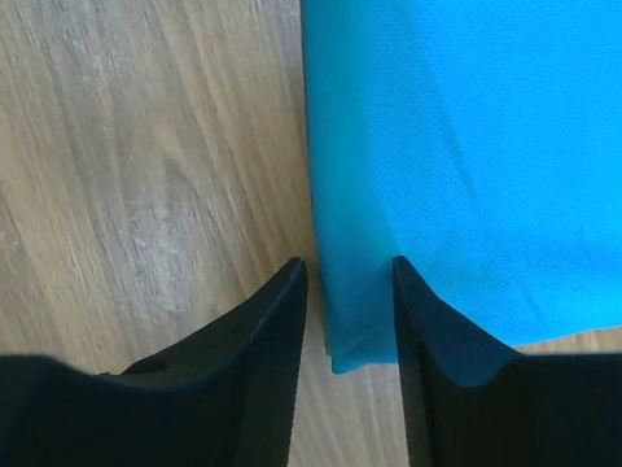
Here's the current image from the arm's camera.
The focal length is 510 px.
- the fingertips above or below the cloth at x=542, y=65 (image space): below
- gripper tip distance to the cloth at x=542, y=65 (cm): 8.2
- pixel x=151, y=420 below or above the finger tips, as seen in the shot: below
